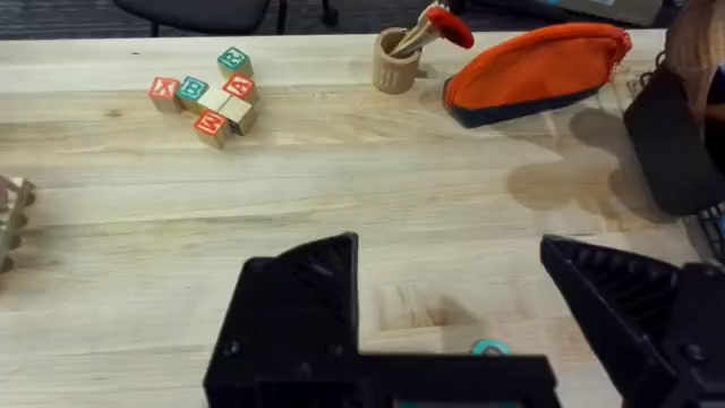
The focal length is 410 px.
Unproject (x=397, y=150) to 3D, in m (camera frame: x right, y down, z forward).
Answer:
(0.048, -0.073, 0.520)

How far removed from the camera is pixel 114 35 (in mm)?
1559

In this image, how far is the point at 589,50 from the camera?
1.653 ft

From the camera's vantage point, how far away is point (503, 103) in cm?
51.7

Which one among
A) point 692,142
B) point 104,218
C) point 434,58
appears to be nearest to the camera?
point 692,142

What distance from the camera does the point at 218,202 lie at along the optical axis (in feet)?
1.578

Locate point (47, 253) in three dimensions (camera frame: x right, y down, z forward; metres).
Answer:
(-0.340, 0.049, 0.448)

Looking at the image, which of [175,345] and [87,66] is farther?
[87,66]

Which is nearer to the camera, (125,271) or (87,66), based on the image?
(125,271)

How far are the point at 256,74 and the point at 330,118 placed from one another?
4.80 inches

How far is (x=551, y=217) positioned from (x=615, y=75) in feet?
0.846

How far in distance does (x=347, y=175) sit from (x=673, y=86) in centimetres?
35.5

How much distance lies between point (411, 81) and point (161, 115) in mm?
325

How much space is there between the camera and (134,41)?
57.0cm

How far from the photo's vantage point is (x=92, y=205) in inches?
18.58

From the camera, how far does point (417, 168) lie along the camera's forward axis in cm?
51.1

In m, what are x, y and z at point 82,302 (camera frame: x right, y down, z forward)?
(-0.289, 0.098, 0.430)

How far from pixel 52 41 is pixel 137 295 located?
15.37 inches

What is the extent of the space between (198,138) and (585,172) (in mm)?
486

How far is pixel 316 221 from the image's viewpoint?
1.566ft

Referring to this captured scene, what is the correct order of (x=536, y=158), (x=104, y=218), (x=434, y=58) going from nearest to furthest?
(x=104, y=218)
(x=536, y=158)
(x=434, y=58)

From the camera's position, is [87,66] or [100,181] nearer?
[100,181]

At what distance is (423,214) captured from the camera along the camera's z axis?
48.7cm
